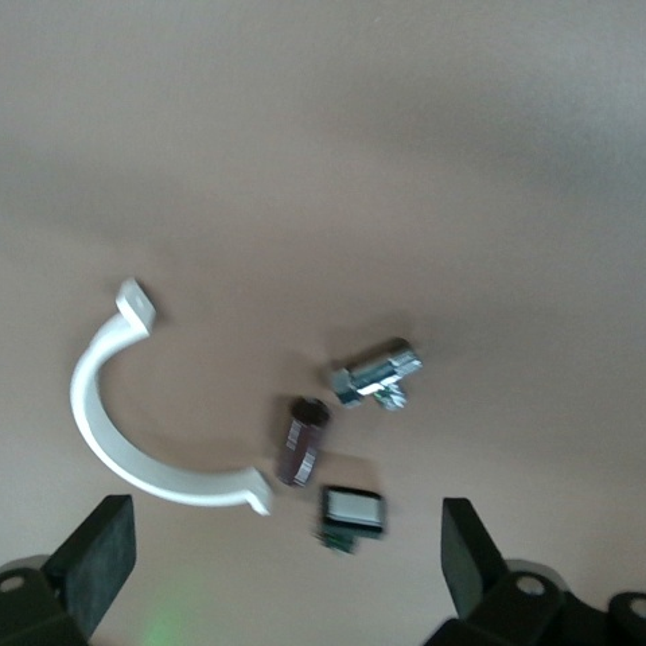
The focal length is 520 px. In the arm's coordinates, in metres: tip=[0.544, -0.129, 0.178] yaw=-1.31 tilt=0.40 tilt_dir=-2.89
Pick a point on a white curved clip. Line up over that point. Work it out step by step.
White curved clip: at (189, 487)
Spot straight below the gripper: (304, 288)
Offset right in the picture ~ -0.093 m
Offset up in the picture ~ -0.159 m
Picture right, in the arm's axes = (cos(yaw), sin(yaw)) = (cos(-1.31), sin(-1.31)) = (0.258, -0.966)
Picture up, in the arm's axes = (-sin(yaw), cos(yaw)) = (0.966, 0.258)
Move = offset right * picture right + offset up * picture up = -0.093 * (0.258, -0.966) + (-0.159) * (0.966, 0.258) = (-0.178, 0.049) m
New position = tip + move = (0.544, -0.129) + (-0.178, 0.049) = (0.366, -0.080) m
Distance to move = sqrt((-0.178)**2 + 0.049**2) = 0.185 m
Lined up to begin with (within 0.02 m)? 0.185 >= 0.02, so no
